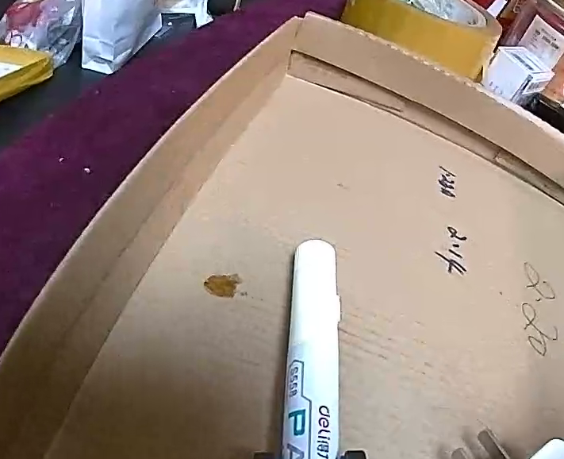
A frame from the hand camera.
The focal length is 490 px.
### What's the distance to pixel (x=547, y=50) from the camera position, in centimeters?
approximately 33.1 centimeters

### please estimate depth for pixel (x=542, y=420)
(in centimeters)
approximately 15.5 centimeters

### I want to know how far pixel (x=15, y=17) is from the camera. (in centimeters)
approximately 79.6 centimeters

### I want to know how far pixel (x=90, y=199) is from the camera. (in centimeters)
approximately 18.3 centimeters

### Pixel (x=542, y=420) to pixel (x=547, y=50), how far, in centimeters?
approximately 30.2 centimeters

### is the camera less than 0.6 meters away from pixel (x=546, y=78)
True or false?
true

